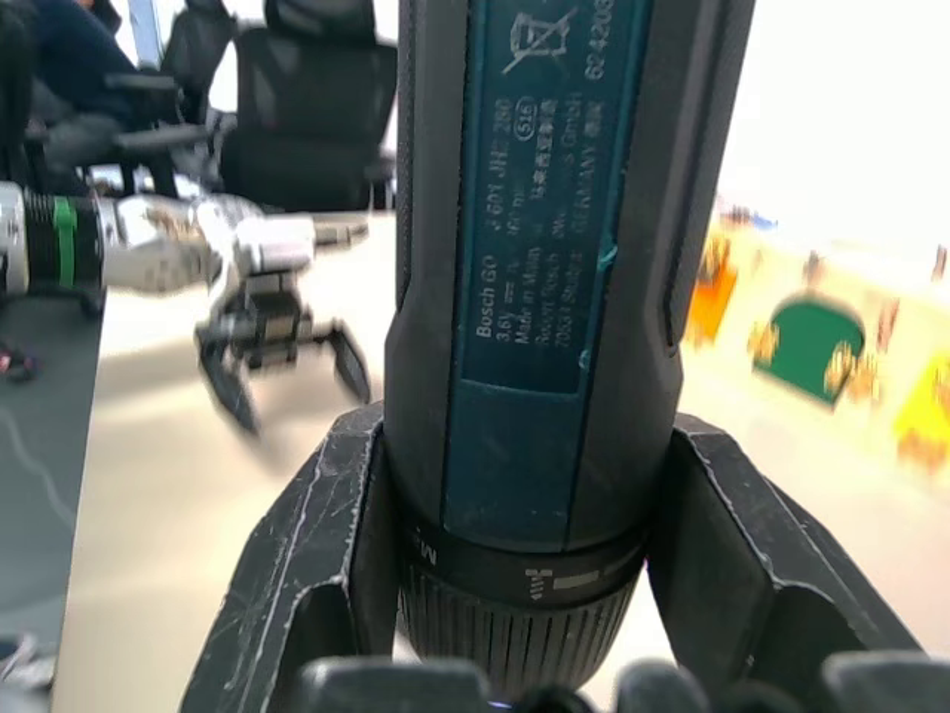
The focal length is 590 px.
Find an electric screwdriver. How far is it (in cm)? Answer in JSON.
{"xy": [566, 122], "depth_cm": 5.6}
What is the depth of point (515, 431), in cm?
6.3
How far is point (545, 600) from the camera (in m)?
0.072
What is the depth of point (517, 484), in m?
0.066
